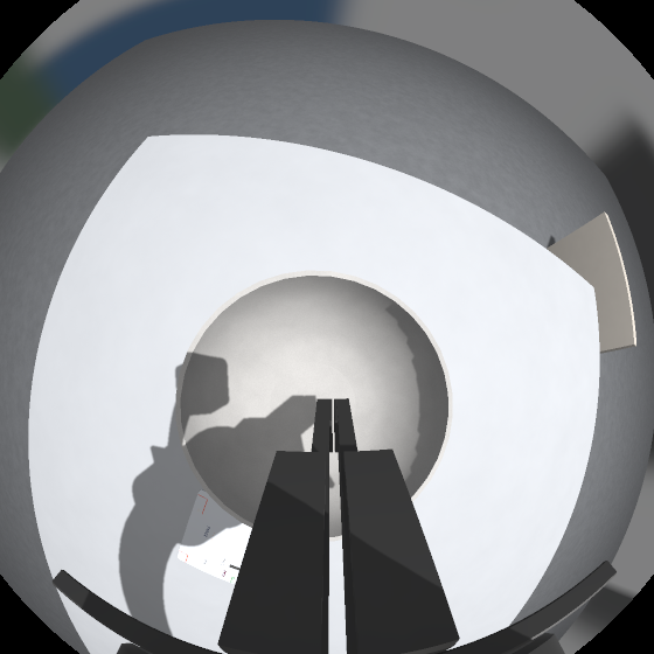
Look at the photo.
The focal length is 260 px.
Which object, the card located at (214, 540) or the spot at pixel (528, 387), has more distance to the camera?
The spot at pixel (528, 387) is more distant.
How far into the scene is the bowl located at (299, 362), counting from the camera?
Depth: 0.170 meters.
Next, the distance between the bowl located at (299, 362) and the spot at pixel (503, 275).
Straight line: 0.220 meters.
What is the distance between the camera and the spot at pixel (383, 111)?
The spot at pixel (383, 111) sits about 1.120 meters away.
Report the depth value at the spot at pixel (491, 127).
Somewhere near 1.308 meters.
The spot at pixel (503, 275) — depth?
It's roughly 0.216 meters from the lens.
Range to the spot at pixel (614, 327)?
0.567 meters from the camera.
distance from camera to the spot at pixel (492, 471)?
Around 0.172 meters.
